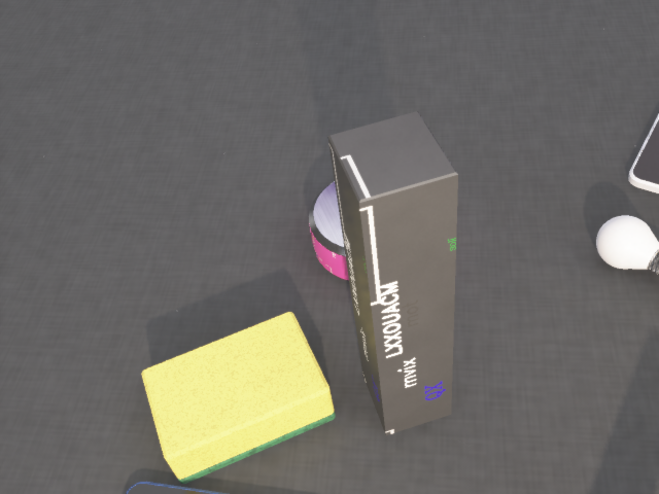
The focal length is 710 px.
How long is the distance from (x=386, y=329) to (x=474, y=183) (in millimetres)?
243

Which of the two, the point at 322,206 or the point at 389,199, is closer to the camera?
the point at 389,199

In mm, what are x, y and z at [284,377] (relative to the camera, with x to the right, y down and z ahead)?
(-26, 76, 417)

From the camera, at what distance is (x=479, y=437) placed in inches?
16.36

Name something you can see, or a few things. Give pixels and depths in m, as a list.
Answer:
- box (400, 263): 0.312 m
- sponge (237, 397): 0.411 m

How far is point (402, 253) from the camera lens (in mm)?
307

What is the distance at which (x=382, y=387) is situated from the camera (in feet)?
1.253

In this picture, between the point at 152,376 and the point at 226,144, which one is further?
the point at 226,144

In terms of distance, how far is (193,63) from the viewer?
2.334ft

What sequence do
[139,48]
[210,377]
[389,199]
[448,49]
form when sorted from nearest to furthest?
[389,199], [210,377], [448,49], [139,48]

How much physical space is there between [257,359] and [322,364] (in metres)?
0.052

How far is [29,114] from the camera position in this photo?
2.244 ft

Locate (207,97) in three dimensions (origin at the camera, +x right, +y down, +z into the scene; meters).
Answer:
(-0.114, -0.140, 0.670)

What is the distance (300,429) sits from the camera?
0.426 meters

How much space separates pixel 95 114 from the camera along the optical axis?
0.672m

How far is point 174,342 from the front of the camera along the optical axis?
0.486m

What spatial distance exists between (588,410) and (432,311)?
142 millimetres

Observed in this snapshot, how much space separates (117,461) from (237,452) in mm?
77
